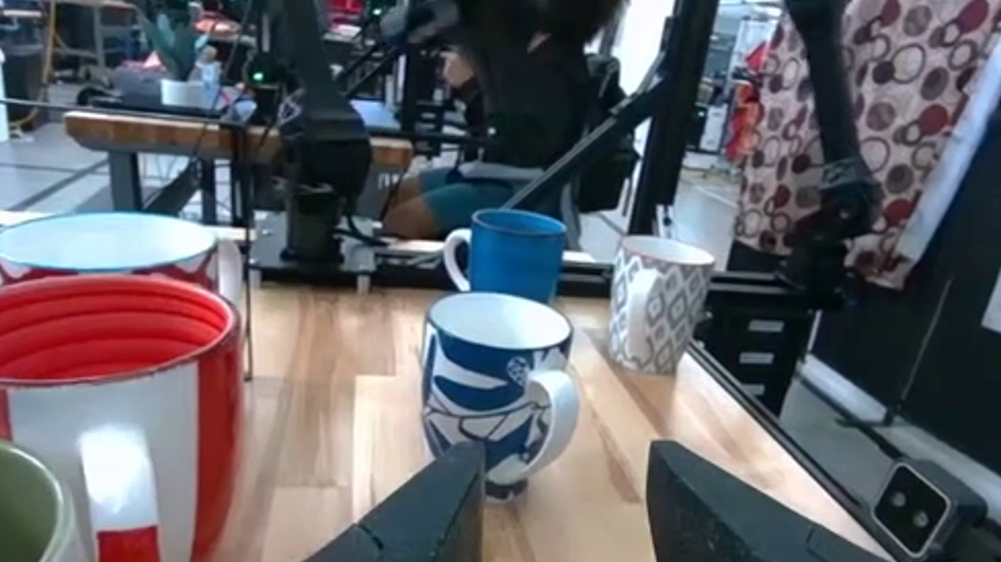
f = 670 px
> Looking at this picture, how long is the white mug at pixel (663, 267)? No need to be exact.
12 centimeters
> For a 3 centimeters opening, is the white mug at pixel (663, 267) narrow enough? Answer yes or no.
no
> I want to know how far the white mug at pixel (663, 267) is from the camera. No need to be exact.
53 centimeters
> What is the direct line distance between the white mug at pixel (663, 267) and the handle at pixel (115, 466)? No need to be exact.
44 centimeters
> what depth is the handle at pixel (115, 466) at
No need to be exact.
17 centimeters
